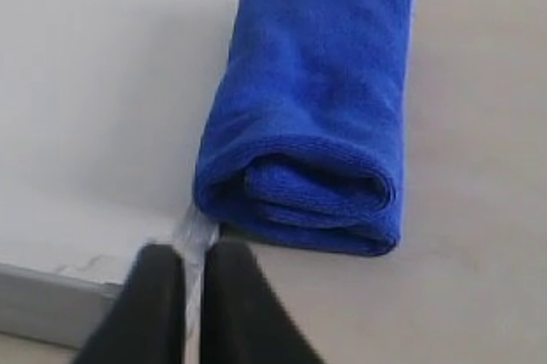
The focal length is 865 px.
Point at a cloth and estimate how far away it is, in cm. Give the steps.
Pixel: (315, 109)
Edge pixels: (214, 103), (403, 121)
Size in the image = sqrt((403 - 214)**2 + (121 - 103)**2) = 190 px
Actual size ~ 7.9 cm
Depth = focal length * actual size / size in the image = 865 * 7.9 / 190 = 36.0 cm
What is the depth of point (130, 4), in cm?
48.7
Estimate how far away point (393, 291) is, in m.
0.319
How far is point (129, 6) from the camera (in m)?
0.485
